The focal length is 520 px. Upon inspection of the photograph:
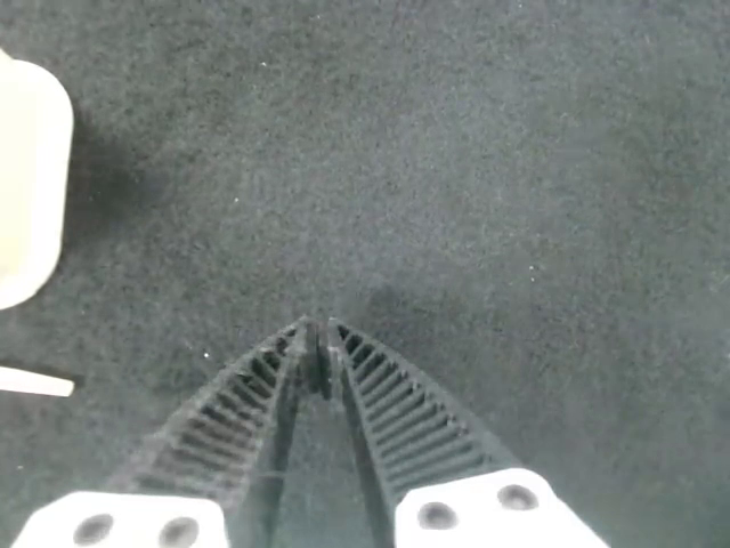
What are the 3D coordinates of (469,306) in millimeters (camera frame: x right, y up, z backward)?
(31, -11, -146)

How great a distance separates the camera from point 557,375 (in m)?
0.144

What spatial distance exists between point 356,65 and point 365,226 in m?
0.049

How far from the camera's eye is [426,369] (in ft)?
0.469

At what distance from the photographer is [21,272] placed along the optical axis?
0.139 metres

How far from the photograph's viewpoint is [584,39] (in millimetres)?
159

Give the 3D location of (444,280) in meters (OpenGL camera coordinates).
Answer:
(0.024, -0.004, -0.147)

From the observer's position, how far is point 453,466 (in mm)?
87

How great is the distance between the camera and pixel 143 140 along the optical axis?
0.148 m

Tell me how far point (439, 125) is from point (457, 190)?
2.0 cm

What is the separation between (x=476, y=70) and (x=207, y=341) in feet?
0.365

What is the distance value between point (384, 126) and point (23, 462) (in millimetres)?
134

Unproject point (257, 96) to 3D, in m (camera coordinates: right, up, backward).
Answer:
(-0.030, 0.050, -0.151)

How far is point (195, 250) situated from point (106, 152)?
38mm

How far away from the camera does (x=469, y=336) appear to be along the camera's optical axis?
0.145 metres

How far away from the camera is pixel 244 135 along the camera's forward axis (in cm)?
15.0

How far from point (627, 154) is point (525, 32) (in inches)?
1.89

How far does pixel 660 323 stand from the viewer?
0.485 ft
